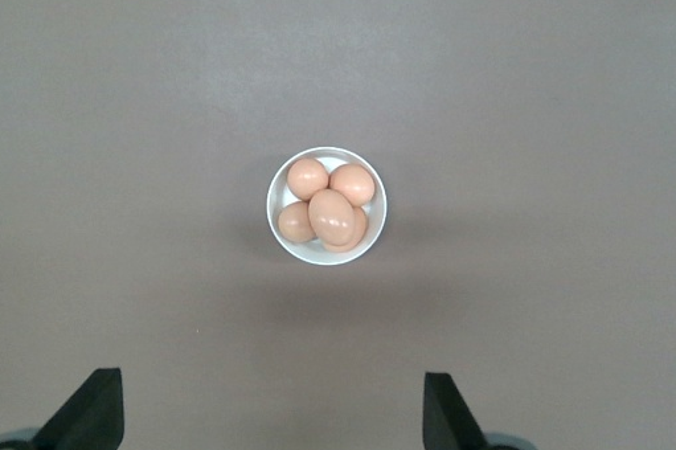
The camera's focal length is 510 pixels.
If I wanted my jaws lined up with the white bowl near <327, 256>, how far would I slide sideways, in cm? Say it as you would aloud.
right: three centimetres
Looking down the gripper's axis, how far ahead of the tips is the white bowl near <327, 256>, in cm? Say it as you would aloud.
thirty-six centimetres
